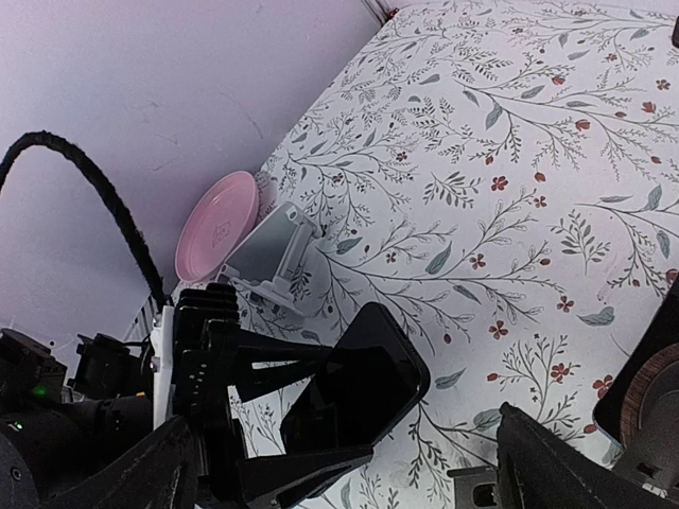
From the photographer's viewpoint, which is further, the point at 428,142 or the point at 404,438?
the point at 428,142

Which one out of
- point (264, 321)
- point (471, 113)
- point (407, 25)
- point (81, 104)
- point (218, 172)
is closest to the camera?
point (471, 113)

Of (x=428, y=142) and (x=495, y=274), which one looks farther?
(x=428, y=142)

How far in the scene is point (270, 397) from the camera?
0.35 m

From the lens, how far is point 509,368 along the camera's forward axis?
0.763 ft

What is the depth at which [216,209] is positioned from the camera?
59.5 centimetres

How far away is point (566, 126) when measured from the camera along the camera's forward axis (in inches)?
11.15

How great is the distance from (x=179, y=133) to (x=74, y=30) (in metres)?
0.26

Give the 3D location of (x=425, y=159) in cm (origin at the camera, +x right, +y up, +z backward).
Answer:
(9.1, 10.0, -37.3)

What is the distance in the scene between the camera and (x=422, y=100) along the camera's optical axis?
0.42m

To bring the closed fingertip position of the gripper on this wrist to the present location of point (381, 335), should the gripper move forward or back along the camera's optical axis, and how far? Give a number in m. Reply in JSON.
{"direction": "forward", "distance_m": 0.111}

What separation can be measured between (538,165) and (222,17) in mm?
540

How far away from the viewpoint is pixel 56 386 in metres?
0.18

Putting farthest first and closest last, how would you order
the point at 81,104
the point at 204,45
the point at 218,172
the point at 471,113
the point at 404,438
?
the point at 218,172 > the point at 204,45 > the point at 81,104 > the point at 471,113 > the point at 404,438

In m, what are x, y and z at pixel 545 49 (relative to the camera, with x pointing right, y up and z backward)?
(0.244, 0.242, -0.336)

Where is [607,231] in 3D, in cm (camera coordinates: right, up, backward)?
(20.5, 1.6, -22.6)

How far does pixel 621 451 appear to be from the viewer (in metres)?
0.16

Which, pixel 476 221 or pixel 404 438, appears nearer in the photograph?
pixel 404 438

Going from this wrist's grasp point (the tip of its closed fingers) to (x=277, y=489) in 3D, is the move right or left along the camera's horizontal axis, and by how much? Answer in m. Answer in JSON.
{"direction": "left", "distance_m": 0.032}

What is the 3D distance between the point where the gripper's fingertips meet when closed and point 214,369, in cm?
6.6

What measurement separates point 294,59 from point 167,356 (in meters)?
0.62

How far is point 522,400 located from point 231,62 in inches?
24.83

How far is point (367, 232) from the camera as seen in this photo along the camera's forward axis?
0.38 meters

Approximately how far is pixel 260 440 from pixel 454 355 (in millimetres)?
216

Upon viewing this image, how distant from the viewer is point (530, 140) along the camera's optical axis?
303mm

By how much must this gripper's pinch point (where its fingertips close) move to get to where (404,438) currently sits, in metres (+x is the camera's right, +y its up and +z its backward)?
(0.048, -0.093, -0.160)

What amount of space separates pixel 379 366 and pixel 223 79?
557 mm
